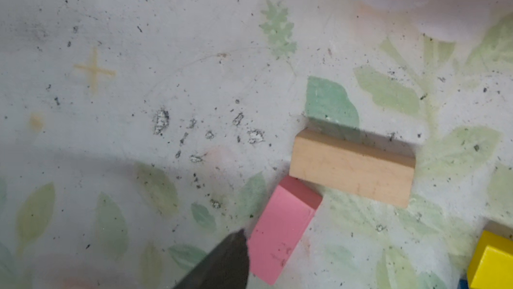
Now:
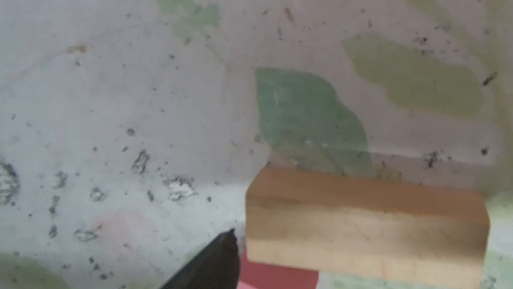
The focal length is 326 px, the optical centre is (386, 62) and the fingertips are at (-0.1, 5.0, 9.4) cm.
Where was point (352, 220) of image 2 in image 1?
[345, 158]
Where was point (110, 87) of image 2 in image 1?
[233, 76]
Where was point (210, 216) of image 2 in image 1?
[268, 155]
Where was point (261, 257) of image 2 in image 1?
[295, 173]
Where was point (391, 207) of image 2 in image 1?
[366, 154]
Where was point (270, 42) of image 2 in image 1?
[318, 64]
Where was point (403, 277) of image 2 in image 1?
[368, 194]
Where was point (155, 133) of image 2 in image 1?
[250, 103]
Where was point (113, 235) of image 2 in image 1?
[211, 160]
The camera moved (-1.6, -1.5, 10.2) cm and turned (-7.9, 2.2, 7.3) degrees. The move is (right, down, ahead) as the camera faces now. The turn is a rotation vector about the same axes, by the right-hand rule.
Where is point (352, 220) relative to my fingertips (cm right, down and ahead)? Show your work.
Match in image 1: (345, 158)
Lens distortion: small
With the camera's turn undone = (345, 158) rotated by (7.9, -2.2, -7.3) degrees = (343, 116)
Shift in y = 116 - 220 = -104 px
Pixels from centre = 116 - 62 = 54 px
Depth = (focal length * move down - pixels from centre * move ahead) / shift = (326 * (-1.5) - 54 * 10.2) / (-104) = (-489 - 550.8) / (-104) = -1039.8 / (-104) = 10.0 cm
Right of the camera ≈ -1.1 cm
Down from the camera ≈ 4.5 cm
From the fingertips = (right, down, depth) - fingertips = (-1.1, 4.5, 10.0) - (-0.1, 5.0, 9.4) = (-1.0, -0.5, 0.6) cm
Between the fingers? maybe
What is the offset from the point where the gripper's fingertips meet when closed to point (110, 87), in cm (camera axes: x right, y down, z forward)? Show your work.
Match in image 1: (233, 76)
Lens distortion: small
With the camera's turn undone = (233, 76) rotated by (7.9, -2.2, -7.3) degrees = (218, 51)
Shift in x = 218 - 110 = 108 px
Pixels from centre = 218 - 386 = -168 px
Depth = (focal length * move right - pixels from centre * move ahead) / shift = (326 * (-1.6) - (-168) * 10.2) / 108 = (-521.6 - (-1713.6)) / 108 = 1192 / 108 = 11.0 cm
Right of the camera = (x - centre x) * depth / focal length = (110 - 386) * 11.0 / 326 = -9.3 cm
Down from the camera = (y - centre y) * depth / focal length = (87 - 62) * 11.0 / 326 = 0.8 cm
From the fingertips = (right, down, depth) - fingertips = (-9.3, 0.8, 11.0) - (-0.1, 5.0, 9.4) = (-9.2, -4.2, 1.6) cm
Between the fingers? no
